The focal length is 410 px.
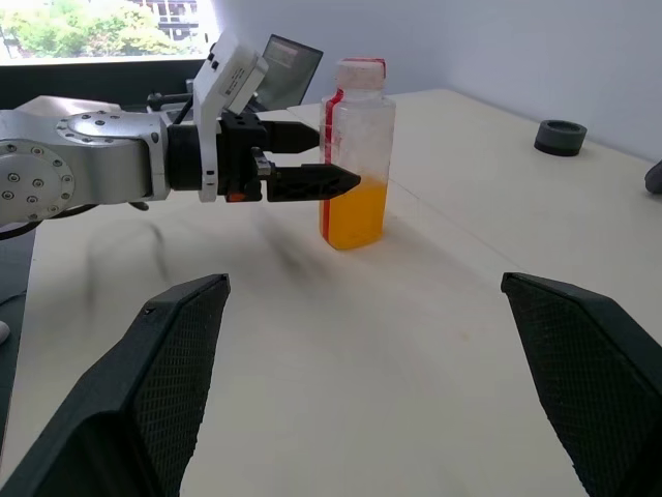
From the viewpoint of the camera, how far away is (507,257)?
1.253 ft

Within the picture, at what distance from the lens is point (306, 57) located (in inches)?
39.04

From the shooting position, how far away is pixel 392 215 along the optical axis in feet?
1.434

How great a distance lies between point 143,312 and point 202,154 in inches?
8.91

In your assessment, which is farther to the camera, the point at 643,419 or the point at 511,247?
the point at 511,247

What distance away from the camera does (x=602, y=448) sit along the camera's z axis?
6.7cm

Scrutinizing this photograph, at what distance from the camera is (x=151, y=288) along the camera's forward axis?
0.326 metres

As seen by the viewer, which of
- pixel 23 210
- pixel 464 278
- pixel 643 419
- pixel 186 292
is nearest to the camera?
pixel 643 419

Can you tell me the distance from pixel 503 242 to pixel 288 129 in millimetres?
235

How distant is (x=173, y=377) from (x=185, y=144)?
0.250 m

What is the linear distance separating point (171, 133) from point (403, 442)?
0.252m

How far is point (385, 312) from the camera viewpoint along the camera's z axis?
1.030ft

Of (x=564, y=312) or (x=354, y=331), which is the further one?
(x=354, y=331)

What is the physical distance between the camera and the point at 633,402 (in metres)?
0.061

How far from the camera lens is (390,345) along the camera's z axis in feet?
0.937

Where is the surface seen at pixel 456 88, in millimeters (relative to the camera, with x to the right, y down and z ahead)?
(285, -339, 866)

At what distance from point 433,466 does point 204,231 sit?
28.5cm

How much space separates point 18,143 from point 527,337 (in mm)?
283

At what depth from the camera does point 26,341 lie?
28.0 centimetres

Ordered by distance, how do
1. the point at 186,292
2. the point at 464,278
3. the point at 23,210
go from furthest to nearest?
the point at 464,278 > the point at 23,210 > the point at 186,292

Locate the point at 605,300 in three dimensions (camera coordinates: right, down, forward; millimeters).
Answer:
(53, 10, 75)

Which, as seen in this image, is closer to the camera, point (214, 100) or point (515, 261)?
point (214, 100)

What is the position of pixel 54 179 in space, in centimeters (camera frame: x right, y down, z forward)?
(-16.9, -4.2, 25.4)
